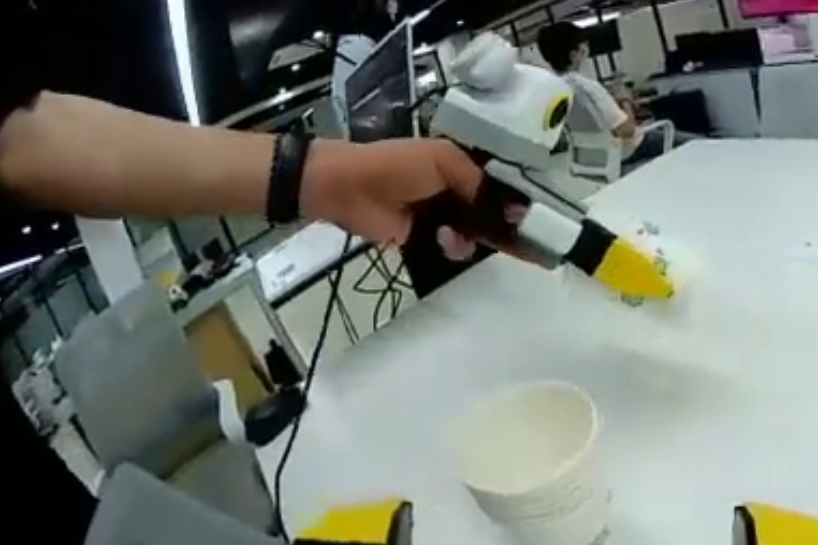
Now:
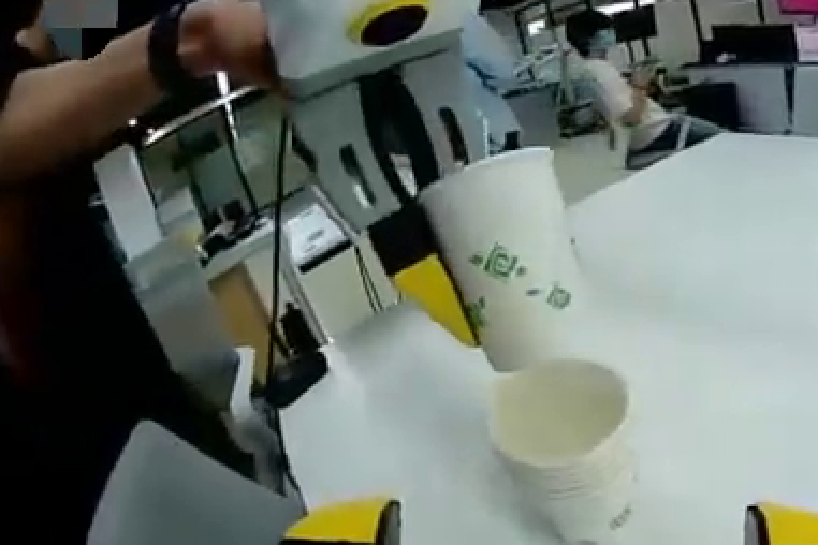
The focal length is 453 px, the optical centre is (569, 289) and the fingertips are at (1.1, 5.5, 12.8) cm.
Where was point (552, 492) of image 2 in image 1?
[523, 518]
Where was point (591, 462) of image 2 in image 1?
[560, 486]
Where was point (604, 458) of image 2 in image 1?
[574, 480]
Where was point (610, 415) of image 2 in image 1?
[576, 438]
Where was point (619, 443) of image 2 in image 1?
[590, 464]
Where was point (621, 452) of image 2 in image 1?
[593, 473]
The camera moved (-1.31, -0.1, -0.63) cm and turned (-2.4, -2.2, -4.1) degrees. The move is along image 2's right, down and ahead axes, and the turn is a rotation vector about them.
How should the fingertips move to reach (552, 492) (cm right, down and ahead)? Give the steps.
In image 1: (523, 518)
Lens distortion: too large to triangulate
Estimated depth ~ 20.2 cm
Right of the camera ~ -0.8 cm
Down from the camera ~ 9.8 cm
Offset = (right, down, depth) - fingertips = (-0.8, 9.8, 20.2) - (1.1, 5.5, 12.8) = (-1.9, 4.3, 7.4) cm
Between the fingers? no
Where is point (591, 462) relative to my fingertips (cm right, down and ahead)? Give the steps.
In image 1: (560, 486)
Lens distortion: too large to triangulate
Estimated depth ~ 19.2 cm
Right of the camera ~ 1.0 cm
Down from the camera ~ 7.7 cm
Offset = (right, down, depth) - fingertips = (1.0, 7.7, 19.2) - (1.1, 5.5, 12.8) = (-0.1, 2.2, 6.4) cm
Between the fingers? no
